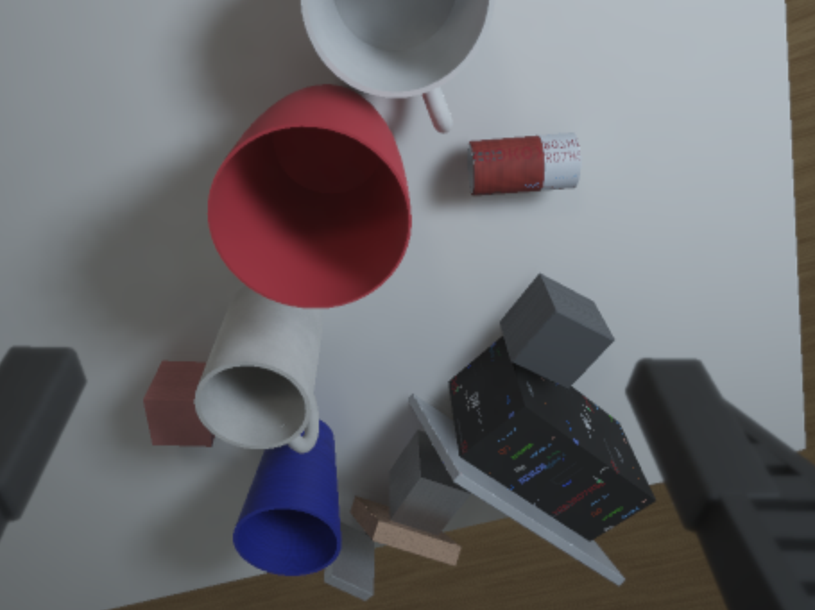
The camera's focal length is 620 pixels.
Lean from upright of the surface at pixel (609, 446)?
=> 0 degrees
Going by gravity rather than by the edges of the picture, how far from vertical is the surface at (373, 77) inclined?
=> 3 degrees
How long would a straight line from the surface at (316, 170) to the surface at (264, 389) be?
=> 16 centimetres
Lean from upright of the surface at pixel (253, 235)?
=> 3 degrees
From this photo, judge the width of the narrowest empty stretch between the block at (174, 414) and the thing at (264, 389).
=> 3 centimetres
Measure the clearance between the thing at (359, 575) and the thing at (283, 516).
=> 7 centimetres
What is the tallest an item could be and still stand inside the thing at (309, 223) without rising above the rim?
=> 12 centimetres
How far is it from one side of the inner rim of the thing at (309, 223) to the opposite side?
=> 9 centimetres
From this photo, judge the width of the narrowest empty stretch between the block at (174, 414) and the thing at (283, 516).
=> 4 centimetres
